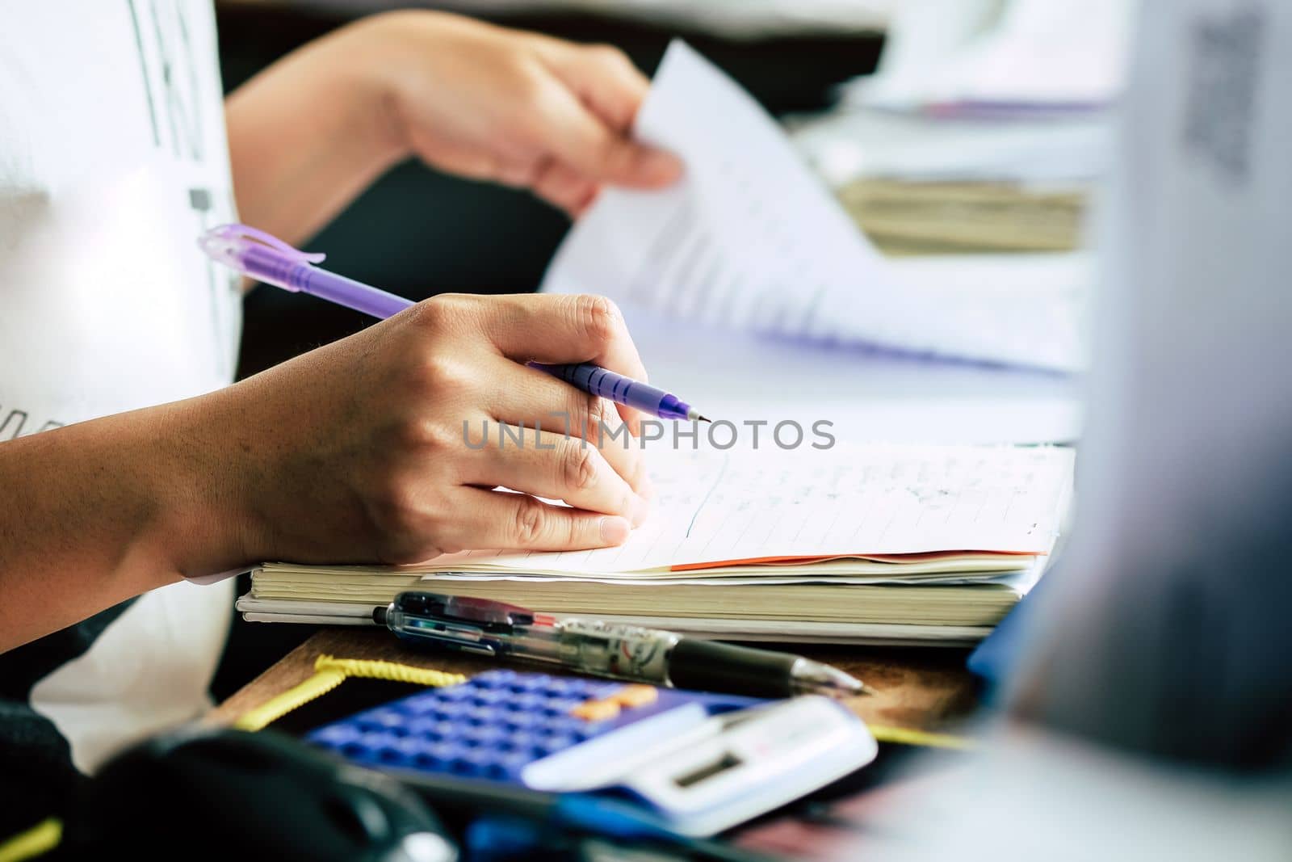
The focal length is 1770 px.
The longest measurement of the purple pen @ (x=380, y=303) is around 6 inches.
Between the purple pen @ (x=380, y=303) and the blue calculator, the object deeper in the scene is the purple pen.
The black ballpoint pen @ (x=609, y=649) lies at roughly 16 inches from the camera.
